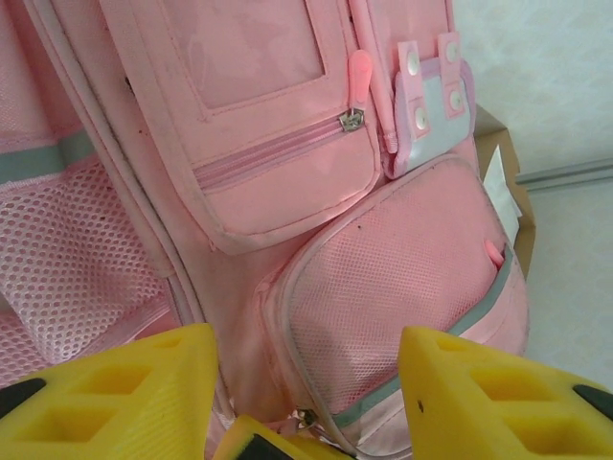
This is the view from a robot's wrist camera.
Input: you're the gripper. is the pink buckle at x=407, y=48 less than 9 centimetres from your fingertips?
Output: no
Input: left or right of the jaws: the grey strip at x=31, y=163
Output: left
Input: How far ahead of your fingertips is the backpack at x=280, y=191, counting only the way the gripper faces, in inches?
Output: about 3.7 inches
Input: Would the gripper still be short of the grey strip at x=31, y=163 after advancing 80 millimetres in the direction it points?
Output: no
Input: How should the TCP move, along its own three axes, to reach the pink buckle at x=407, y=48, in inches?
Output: 2.2 inches right, 2.2 inches up, 7.1 inches forward
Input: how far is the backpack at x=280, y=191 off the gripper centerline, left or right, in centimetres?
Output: 1.4 centimetres left
